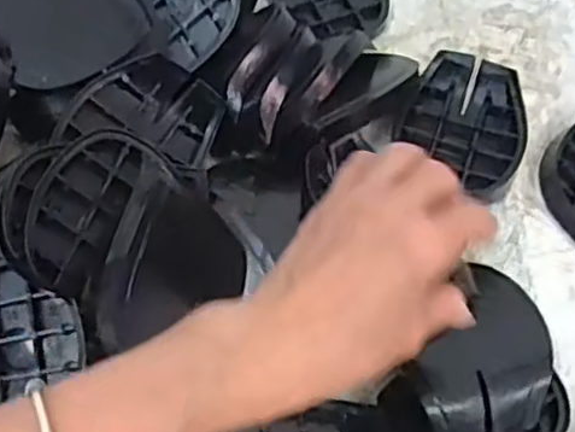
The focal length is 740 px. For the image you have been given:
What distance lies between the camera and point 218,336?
29.5cm

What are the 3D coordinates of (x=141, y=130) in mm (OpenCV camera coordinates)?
(-98, -56, 500)

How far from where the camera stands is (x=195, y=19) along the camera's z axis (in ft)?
1.805

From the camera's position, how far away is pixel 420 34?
0.614 m

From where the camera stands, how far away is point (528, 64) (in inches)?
23.84

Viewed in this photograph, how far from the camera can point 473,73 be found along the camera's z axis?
21.97 inches

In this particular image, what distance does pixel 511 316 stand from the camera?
1.539ft

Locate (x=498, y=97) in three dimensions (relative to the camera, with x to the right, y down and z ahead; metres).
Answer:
(0.149, -0.082, 0.552)

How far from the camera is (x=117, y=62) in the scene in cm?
48.3

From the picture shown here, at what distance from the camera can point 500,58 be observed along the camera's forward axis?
0.601m

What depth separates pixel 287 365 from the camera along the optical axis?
28.7cm

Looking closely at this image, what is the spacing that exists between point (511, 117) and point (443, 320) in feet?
0.815

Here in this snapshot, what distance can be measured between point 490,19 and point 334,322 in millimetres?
407

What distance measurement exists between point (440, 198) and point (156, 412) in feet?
0.526

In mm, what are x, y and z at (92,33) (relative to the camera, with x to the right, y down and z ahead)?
(-126, -116, 484)

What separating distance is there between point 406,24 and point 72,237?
342mm
